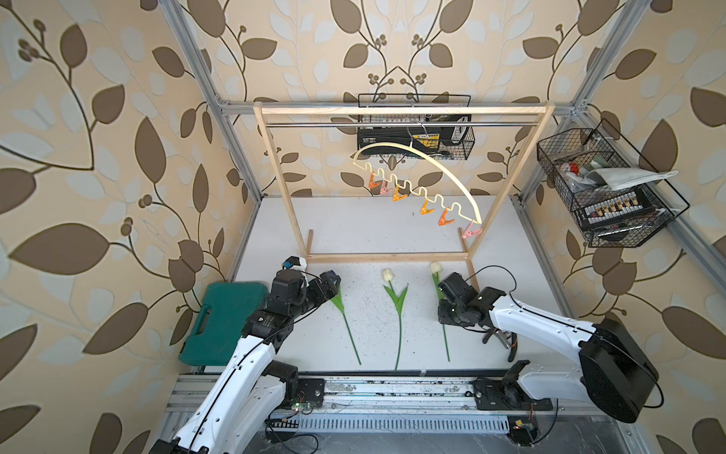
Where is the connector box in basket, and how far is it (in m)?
(594, 213), 0.711 m
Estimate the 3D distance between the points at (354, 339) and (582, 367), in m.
0.581
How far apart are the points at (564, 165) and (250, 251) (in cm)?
113.7
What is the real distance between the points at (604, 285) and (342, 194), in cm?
99.1
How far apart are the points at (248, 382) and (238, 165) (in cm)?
87.1
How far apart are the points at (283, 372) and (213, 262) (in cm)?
50.0
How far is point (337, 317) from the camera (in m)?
0.896
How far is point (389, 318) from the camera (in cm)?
89.2
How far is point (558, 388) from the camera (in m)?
0.544
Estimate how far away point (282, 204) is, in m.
0.763
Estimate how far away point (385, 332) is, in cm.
86.2
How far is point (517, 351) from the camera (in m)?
0.816
